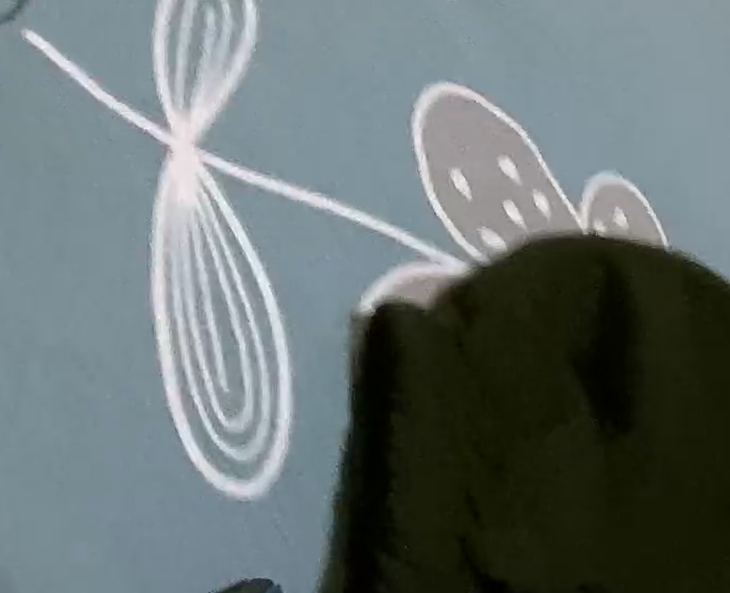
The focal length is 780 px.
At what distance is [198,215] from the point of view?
172mm

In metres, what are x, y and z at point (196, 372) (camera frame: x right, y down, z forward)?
(-0.035, 0.015, 0.159)

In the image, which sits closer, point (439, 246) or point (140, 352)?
point (140, 352)

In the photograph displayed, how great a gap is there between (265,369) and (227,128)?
0.197 feet

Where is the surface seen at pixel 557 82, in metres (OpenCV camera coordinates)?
(0.070, -0.082, 0.281)

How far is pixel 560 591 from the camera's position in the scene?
16.6 cm

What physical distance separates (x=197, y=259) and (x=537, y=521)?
96 millimetres

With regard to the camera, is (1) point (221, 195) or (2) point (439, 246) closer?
(1) point (221, 195)

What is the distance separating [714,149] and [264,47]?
0.246 meters

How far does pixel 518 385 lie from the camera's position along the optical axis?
18.5 cm

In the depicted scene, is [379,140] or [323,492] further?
[379,140]

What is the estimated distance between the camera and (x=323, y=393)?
17.4 cm

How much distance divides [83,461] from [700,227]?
0.881 feet

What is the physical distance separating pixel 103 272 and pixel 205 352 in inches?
1.08

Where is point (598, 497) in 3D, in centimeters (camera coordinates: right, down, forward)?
(5.8, 4.9, 18.3)

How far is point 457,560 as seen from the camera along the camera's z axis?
0.518ft

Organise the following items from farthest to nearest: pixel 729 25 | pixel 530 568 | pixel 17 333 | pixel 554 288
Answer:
pixel 729 25 → pixel 554 288 → pixel 530 568 → pixel 17 333

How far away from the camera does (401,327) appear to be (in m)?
0.180

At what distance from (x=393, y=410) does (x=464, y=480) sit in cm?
2.2

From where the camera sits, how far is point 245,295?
172 mm

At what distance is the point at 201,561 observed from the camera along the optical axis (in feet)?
0.475

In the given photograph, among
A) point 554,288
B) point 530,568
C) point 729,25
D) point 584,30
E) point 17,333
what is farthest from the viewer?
point 729,25

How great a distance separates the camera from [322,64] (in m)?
0.211
